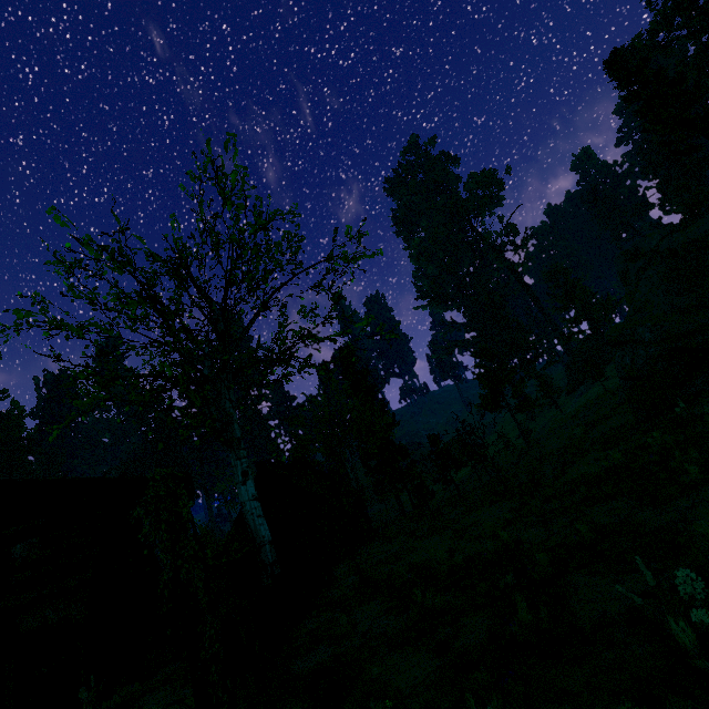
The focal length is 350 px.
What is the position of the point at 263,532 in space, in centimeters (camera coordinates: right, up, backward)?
(-298, -579, -1155)

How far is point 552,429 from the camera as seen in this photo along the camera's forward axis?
33.5 meters

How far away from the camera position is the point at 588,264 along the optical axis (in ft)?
256

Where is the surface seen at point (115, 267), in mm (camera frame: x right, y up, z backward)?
(-7997, 2913, -11875)

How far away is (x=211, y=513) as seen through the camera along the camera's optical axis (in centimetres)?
6519

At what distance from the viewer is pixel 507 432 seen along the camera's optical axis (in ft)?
210

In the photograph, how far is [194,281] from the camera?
15.4 metres

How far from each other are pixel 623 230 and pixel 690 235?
164ft

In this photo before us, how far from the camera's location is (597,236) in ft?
227

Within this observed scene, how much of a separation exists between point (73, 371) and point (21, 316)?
382cm

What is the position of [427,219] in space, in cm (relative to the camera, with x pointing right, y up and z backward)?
(1513, 2807, -7394)

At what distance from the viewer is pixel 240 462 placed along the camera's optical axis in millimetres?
12422

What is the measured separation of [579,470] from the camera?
1477cm

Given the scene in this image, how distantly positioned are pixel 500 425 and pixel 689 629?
75.2 metres

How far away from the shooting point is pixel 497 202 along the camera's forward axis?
64.0m

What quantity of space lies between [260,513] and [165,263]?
34.5 ft
